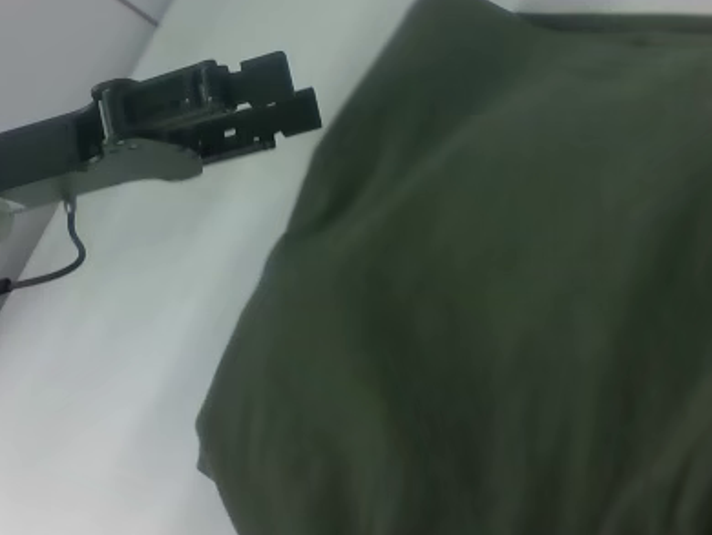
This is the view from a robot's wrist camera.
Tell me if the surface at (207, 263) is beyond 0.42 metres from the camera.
Yes.

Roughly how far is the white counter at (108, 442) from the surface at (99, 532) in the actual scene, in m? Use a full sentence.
Between the white counter at (108, 442) and the surface at (99, 532), the distance is 0.052 metres.

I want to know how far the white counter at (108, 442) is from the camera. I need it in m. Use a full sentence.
Relative to the camera, the white counter at (108, 442) sits at a depth of 0.580 metres.

